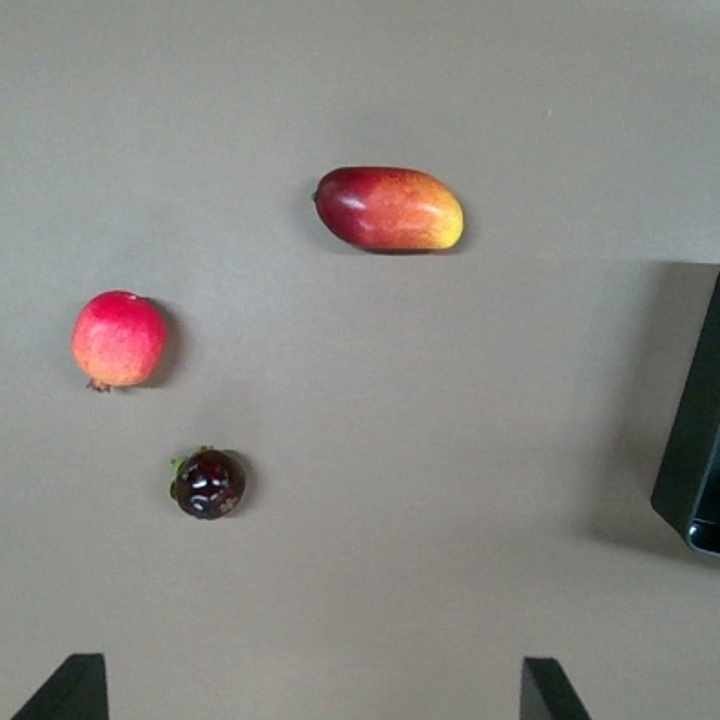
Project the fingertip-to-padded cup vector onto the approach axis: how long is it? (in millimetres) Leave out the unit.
no padded cup in this image

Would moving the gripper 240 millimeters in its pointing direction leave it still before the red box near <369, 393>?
not in the image

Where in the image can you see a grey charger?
grey charger not found

